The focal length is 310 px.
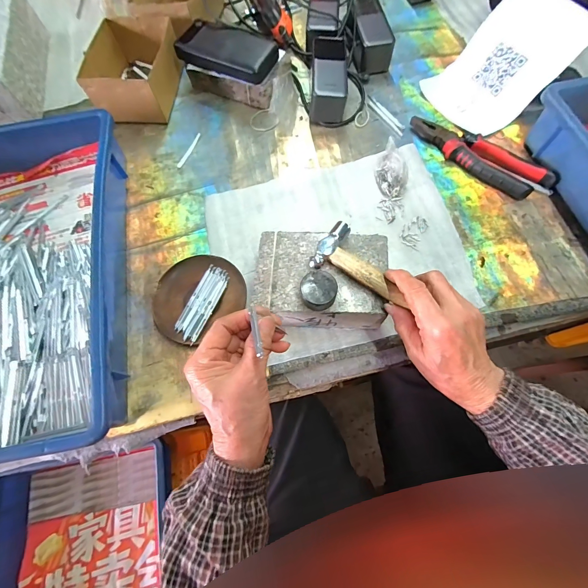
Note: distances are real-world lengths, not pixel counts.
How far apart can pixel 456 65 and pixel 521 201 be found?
27.4 cm

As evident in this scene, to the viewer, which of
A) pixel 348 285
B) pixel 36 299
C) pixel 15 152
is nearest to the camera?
pixel 348 285

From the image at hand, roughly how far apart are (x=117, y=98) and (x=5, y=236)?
0.261 meters

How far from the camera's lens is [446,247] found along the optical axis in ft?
1.380

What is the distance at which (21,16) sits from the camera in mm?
528

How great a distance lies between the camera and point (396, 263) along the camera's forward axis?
0.419m

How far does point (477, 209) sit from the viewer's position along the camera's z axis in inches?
17.56

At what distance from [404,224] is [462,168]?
5.41 inches

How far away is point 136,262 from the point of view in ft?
1.419

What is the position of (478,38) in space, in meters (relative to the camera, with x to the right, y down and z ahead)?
(0.300, -0.416, 0.511)

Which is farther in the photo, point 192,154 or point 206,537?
point 192,154

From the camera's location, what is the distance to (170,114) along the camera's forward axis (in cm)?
52.1

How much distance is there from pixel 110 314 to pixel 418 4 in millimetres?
798

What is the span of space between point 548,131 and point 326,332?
1.357 feet

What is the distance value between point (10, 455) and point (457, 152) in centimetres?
64.3

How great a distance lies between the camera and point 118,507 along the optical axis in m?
0.561

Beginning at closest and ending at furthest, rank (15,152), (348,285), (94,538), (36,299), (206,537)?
(206,537) → (348,285) → (36,299) → (15,152) → (94,538)

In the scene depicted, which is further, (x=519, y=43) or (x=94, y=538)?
(x=94, y=538)

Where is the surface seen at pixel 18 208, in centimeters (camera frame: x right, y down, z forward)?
(-40.2, -12.5, 45.8)

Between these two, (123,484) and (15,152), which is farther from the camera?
(123,484)

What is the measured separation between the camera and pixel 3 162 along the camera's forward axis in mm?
465

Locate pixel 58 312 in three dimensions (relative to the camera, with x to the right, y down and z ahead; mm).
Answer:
(-287, 22, 382)

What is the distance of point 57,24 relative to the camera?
1.960 ft
